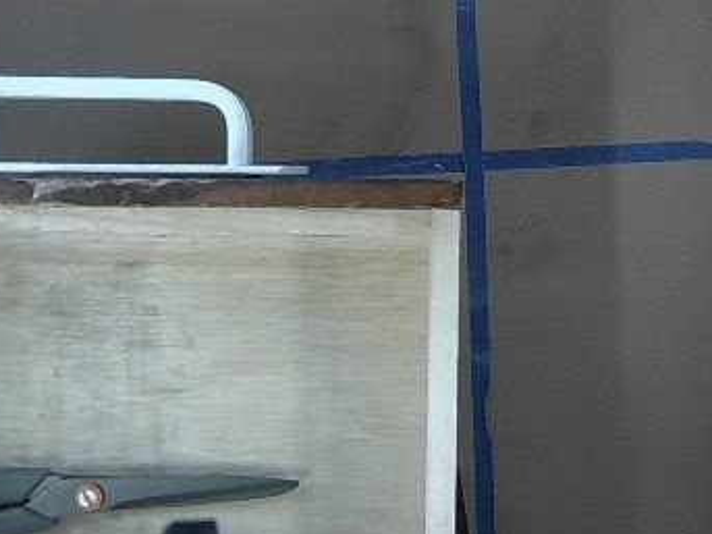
Query: how far behind the spot at (283, 387), depth-wise, is the spot at (573, 312)? Give it in inches. Spell it out.
Result: four inches
Query: the spot at (175, 71) further than 10 inches from cam
(yes/no)
Result: yes
Query: From the spot at (326, 3), how far is the spot at (63, 402)? Give it in inches. Spell it out.
Result: nine inches
Query: Identify the one closer to the camera: the spot at (326, 3) or the spot at (63, 402).
Result: the spot at (63, 402)
